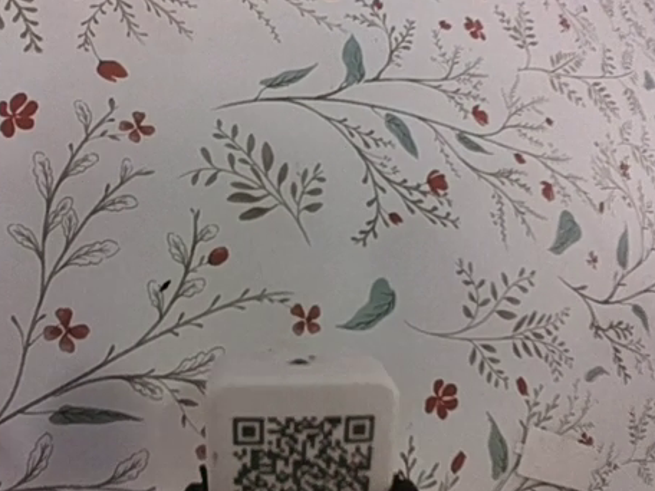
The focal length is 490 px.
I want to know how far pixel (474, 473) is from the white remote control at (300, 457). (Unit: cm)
14.4cm

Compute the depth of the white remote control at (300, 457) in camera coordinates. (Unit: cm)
8.0cm

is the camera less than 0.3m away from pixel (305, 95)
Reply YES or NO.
YES

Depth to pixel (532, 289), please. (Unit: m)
0.226m

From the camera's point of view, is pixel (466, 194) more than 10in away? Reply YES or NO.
NO

